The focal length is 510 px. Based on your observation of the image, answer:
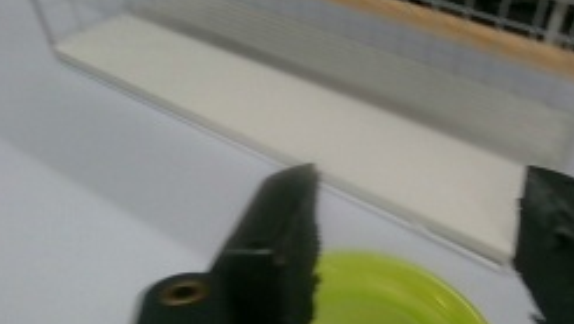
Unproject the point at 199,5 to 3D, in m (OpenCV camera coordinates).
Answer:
(-0.079, -0.146, 0.499)

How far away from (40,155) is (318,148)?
0.605ft

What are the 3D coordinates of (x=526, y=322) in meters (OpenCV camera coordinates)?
(0.123, 0.083, 0.243)

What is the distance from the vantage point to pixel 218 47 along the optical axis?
0.439m

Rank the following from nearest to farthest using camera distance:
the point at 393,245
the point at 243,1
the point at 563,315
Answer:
1. the point at 563,315
2. the point at 393,245
3. the point at 243,1

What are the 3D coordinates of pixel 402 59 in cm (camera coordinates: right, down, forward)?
(9.7, -8.5, 41.6)

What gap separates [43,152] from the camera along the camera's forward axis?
367 millimetres

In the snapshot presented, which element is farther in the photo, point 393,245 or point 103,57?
point 103,57

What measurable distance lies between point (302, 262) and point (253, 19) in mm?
418

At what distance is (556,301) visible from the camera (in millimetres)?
77

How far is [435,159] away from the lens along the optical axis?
12.66 inches

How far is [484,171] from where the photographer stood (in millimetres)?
310

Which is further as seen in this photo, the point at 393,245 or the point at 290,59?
the point at 290,59

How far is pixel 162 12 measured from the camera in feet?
1.604

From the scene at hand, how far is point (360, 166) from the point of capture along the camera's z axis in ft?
1.053

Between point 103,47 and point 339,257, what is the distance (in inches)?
11.15

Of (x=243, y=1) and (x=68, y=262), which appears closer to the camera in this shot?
(x=68, y=262)

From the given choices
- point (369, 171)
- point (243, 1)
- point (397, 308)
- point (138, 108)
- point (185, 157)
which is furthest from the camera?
point (243, 1)

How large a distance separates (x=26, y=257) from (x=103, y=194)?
5.5 centimetres

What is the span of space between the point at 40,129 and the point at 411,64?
280 millimetres

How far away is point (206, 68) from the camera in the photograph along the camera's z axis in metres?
0.415

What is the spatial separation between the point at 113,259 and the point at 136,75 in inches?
6.68

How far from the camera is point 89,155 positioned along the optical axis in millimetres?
363
